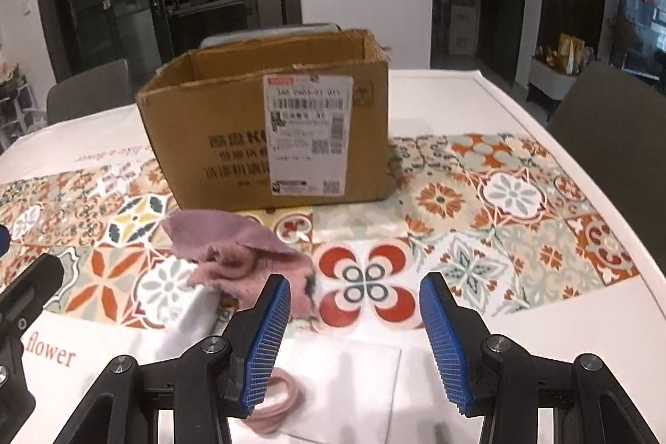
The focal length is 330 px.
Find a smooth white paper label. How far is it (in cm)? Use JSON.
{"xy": [309, 110], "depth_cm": 26.8}
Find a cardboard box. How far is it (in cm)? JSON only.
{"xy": [222, 155], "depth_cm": 28.9}
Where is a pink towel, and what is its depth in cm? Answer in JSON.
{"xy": [235, 251], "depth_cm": 25.1}
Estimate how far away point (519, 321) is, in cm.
22.5
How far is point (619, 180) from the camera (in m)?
0.356
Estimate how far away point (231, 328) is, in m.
0.086
